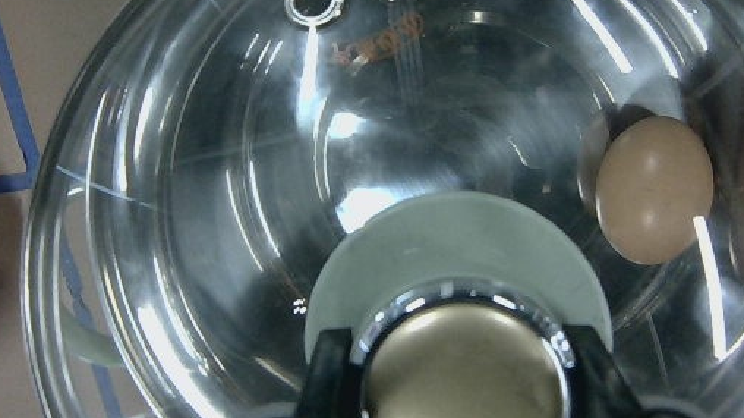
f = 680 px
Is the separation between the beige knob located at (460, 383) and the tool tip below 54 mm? Yes
